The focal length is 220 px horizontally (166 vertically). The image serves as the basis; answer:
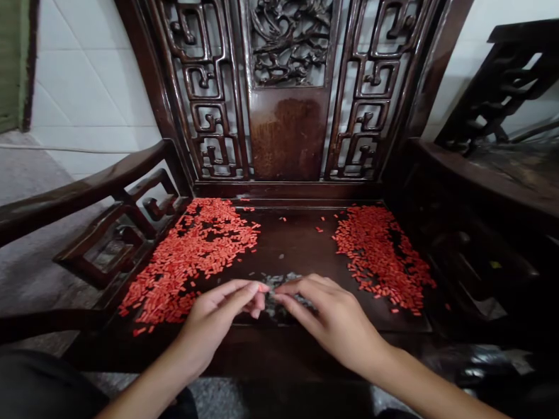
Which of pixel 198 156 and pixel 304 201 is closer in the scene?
pixel 198 156

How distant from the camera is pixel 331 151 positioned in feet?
1.743

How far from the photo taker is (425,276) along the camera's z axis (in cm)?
41.9

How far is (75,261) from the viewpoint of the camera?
295 millimetres

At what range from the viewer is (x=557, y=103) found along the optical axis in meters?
0.529

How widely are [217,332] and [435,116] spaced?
2.371 ft

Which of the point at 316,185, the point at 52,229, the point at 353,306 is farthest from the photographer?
the point at 52,229

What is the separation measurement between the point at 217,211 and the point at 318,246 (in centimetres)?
29.6

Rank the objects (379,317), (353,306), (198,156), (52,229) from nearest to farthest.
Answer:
(353,306) < (379,317) < (198,156) < (52,229)

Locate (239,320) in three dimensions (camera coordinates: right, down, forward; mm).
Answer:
(-64, 238, 363)

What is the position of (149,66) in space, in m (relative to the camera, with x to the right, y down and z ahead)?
(-0.258, -0.378, 0.426)

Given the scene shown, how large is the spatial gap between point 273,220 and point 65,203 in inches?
15.63

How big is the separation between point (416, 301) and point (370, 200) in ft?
1.149

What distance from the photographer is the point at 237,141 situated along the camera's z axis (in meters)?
0.527

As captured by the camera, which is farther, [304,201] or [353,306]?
[304,201]

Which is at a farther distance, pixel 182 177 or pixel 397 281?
pixel 182 177

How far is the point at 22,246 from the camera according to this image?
0.612m

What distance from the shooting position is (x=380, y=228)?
53.5 cm

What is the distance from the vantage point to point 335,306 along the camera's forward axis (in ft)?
0.798

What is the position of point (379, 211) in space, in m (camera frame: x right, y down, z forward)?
(0.265, 0.007, 0.590)

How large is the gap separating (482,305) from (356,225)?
0.276 meters

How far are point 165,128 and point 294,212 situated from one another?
1.366 ft

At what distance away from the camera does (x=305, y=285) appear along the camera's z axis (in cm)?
26.3
